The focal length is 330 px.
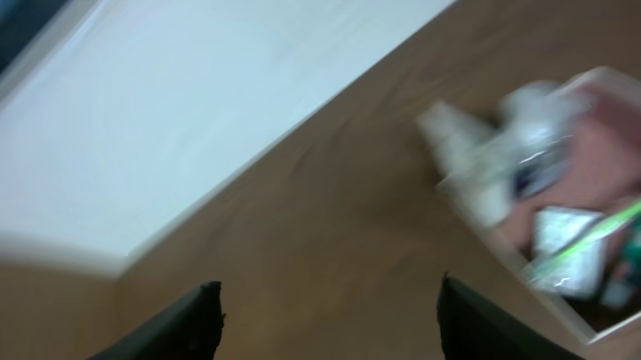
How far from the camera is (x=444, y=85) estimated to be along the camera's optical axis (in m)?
0.53

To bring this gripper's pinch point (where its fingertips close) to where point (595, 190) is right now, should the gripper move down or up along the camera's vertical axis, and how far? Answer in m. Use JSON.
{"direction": "up", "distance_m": 0.023}

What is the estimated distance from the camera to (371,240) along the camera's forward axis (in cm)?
48.9

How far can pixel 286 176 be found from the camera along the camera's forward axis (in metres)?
0.63

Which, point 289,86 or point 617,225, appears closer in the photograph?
point 617,225

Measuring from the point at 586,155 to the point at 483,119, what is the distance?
5.28 inches

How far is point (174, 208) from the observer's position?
72.4 cm

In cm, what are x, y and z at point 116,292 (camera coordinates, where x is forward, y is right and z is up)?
(75.1, -47.9, -26.1)

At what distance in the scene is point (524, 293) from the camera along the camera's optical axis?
0.36 m

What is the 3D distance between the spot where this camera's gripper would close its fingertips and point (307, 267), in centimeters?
44.5

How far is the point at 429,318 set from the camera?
40.5cm

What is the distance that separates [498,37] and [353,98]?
10.19 inches

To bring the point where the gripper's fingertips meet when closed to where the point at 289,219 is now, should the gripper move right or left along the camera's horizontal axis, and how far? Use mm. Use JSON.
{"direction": "left", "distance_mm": 57}

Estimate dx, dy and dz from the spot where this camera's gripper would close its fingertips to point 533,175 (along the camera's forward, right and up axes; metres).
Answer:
(0.248, 0.226, 0.039)

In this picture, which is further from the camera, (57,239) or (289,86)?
(57,239)

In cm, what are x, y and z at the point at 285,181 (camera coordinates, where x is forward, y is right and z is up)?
(62.8, -7.0, -0.1)

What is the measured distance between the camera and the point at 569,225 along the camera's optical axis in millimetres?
352

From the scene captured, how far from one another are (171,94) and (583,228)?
1.929 ft

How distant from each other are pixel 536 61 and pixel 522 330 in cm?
53.0

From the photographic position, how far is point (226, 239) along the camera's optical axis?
25.53 inches

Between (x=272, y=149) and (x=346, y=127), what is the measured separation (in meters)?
0.17

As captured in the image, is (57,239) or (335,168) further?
(57,239)

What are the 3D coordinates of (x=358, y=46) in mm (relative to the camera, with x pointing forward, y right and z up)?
(582, 65, 241)

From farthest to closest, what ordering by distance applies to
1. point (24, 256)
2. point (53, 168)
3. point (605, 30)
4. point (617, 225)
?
point (24, 256) → point (53, 168) → point (605, 30) → point (617, 225)

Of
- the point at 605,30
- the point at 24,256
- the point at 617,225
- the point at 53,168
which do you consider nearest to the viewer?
the point at 617,225

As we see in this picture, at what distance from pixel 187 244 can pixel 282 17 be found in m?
0.50

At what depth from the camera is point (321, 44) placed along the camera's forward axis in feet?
1.82
